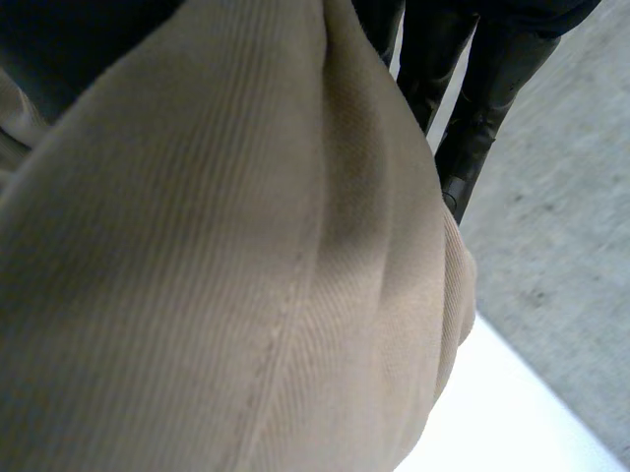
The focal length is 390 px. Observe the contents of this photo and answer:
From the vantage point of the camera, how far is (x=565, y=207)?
0.508m

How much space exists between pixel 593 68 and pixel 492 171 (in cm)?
17.5

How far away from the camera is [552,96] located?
1.716ft

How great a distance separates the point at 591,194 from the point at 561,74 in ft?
0.552

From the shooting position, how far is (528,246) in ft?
1.732

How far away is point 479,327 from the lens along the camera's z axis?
0.492 metres

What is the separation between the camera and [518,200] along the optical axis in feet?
1.762

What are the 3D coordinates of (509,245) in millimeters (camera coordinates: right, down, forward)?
(276, 17, 539)

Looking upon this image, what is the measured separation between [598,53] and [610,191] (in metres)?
0.182

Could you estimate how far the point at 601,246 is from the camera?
19.10 inches

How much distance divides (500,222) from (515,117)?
0.151 metres

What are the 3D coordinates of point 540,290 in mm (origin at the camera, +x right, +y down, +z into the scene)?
(307, 78, 516)

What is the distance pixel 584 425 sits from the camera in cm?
48.1

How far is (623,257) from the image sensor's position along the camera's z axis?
1.553ft

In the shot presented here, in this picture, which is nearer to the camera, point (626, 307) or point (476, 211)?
point (626, 307)

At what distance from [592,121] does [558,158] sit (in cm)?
5.9

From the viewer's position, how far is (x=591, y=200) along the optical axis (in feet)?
1.621

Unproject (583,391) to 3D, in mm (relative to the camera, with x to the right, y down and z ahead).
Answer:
(343, 201, 485)

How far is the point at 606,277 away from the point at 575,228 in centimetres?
7.0
